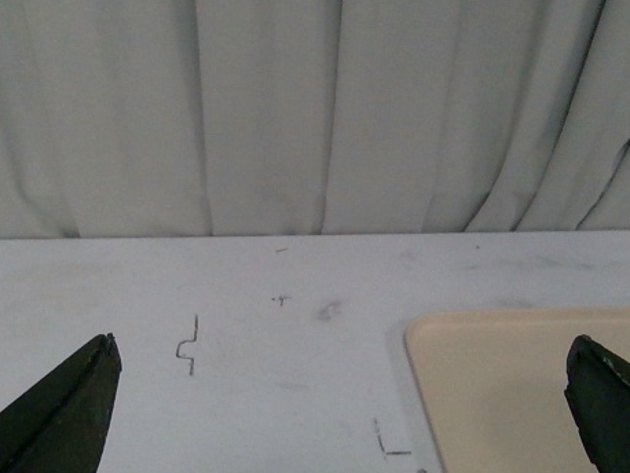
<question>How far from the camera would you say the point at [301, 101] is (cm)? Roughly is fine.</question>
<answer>About 50 centimeters</answer>
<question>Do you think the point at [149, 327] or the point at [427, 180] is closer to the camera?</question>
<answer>The point at [149, 327]</answer>
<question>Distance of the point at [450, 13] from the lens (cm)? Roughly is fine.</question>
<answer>About 47 centimeters</answer>
